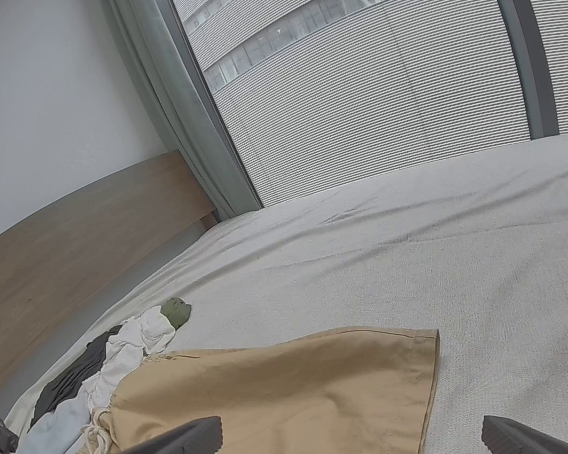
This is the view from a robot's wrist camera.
> distance from camera to the surface at column 463, row 354 (mm)? Roughly is fine. Don't use digits.
one hundred ninety millimetres
> Taking depth into account, what's the distance between the surface at column 366, row 412 and the surface at column 123, row 279 (mm)? Roughly is fine. Don't use digits.
one thousand one hundred ninety-eight millimetres
> How much distance lies between the surface at column 248, row 341 and the surface at column 565, row 92, point to point (mm)? Roughly is fine. Don't use digits.
one thousand two hundred fifty-three millimetres
> I need to know which of the surface at column 565, row 92 and the surface at column 474, row 421 is farther from the camera.
the surface at column 565, row 92
> For this photo, is the surface at column 366, row 412 or the surface at column 248, row 341 closer to the camera?
the surface at column 366, row 412
> distance from camera to the surface at column 123, row 279 (mm)? Roughly is fine. Don't use digits.
one thousand one hundred twenty millimetres
> What is the distance between the camera and the surface at column 555, row 271 (mm)? Roughly is fine. Don't use digits.
two hundred six millimetres
> How distant is the surface at column 474, row 421 from the surface at column 463, row 354 (mm)? Roughly is fine. Don't use digits.
sixty-eight millimetres
